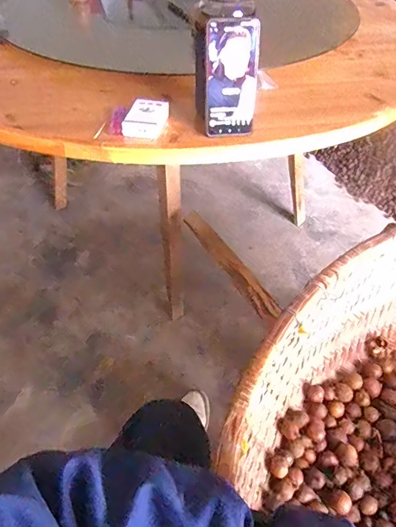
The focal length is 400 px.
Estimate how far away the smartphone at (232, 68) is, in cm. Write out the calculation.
Edges: (232, 18), (232, 135)
Physical span across the line of sight: about 17.8 cm
Span in the image = 135 - 18 = 117 px
Depth = focal length * physical span / span in the image = 400 * 17.8 / 117 = 60.9 cm
